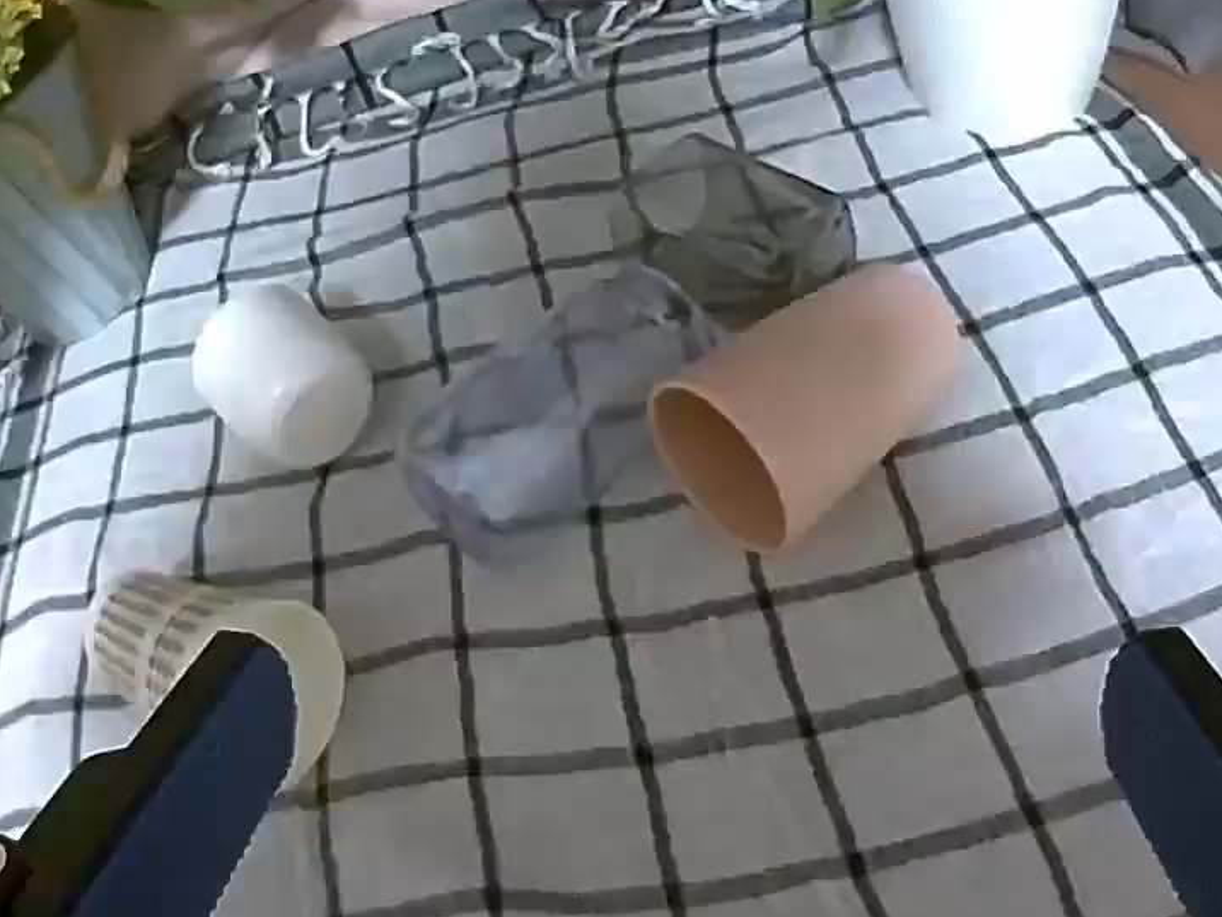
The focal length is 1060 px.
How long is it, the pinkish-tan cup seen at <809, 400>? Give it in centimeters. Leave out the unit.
12
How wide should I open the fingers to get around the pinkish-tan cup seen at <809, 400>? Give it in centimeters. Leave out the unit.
6
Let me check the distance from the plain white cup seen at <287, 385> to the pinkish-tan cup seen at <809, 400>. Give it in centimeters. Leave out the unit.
22
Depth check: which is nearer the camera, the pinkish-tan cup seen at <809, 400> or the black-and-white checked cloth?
black-and-white checked cloth
